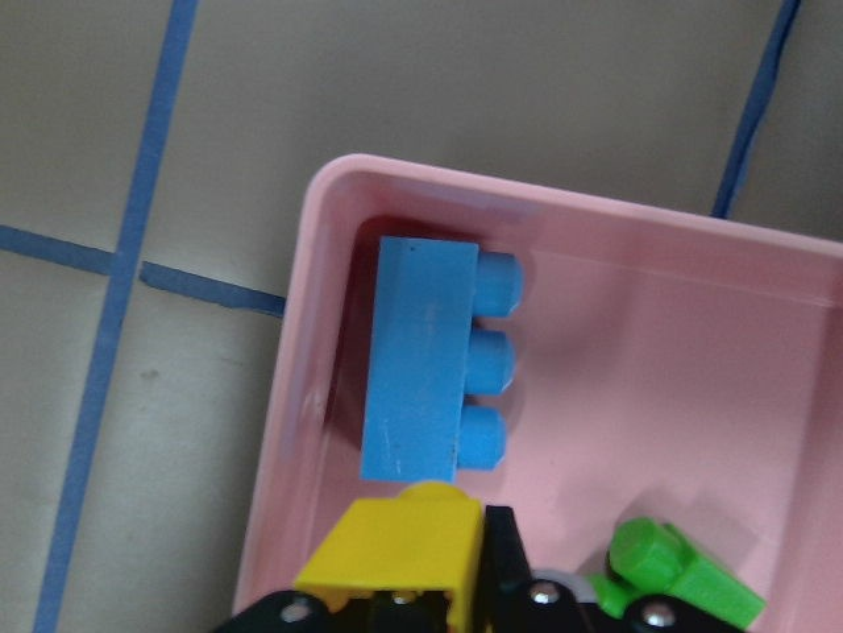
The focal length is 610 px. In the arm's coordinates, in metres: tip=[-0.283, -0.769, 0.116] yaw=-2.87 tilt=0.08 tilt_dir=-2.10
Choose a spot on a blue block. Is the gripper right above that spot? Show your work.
Blue block: at (431, 361)
Where the gripper would land: (472, 538)
Offset right in the image ≈ -0.005 m
Offset up in the image ≈ 0.037 m
Image right, in the arm's axes = (cos(yaw), sin(yaw)) = (cos(-2.87), sin(-2.87)) = (-0.963, -0.268)
Image up, in the arm's axes = (-sin(yaw), cos(yaw)) = (0.268, -0.963)
Move = offset right × image right + offset up × image up = -0.005 × (-0.963, -0.268) + 0.037 × (0.268, -0.963) = (0.015, -0.034) m
Goal = tip + move = (-0.283, -0.769) + (0.015, -0.034) = (-0.268, -0.803) m
Length of the move = √(0.015² + (-0.034)²) = 0.037 m
Lined up (within 0.02 m)? 0.037 ≥ 0.02, so no
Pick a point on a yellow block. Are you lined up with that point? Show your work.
Yellow block: at (414, 541)
Where the gripper would land: (472, 538)
Offset right in the image ≈ -0.016 m
Offset up in the image ≈ 0.014 m
Image right, in the arm's axes = (cos(yaw), sin(yaw)) = (cos(-2.87), sin(-2.87)) = (-0.963, -0.268)
Image up, in the arm's axes = (-sin(yaw), cos(yaw)) = (0.268, -0.963)
Move = offset right × image right + offset up × image up = -0.016 × (-0.963, -0.268) + 0.014 × (0.268, -0.963) = (0.019, -0.009) m
Goal = tip + move = (-0.283, -0.769) + (0.019, -0.009) = (-0.264, -0.778) m
Length of the move = √(0.019² + (-0.009)²) = 0.021 m
Lined up (within 0.02 m)? 0.021 ≥ 0.02, so no
